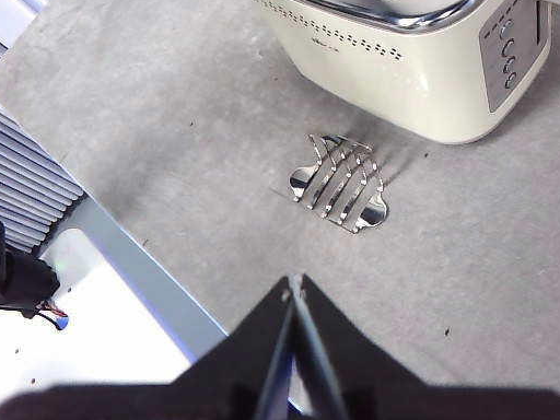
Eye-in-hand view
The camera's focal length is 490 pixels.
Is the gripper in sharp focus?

No, it's blurry.

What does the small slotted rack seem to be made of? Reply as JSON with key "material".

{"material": "metal"}

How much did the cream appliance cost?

Can't tell from the photo.

What's the z-distance of the spot at (x=11, y=73) from the camera? (Unit: inches) Number only.

32.4

quick q: the spot at (x=505, y=278) farther from cam than the spot at (x=249, y=80)? Reply YES or NO.

NO.

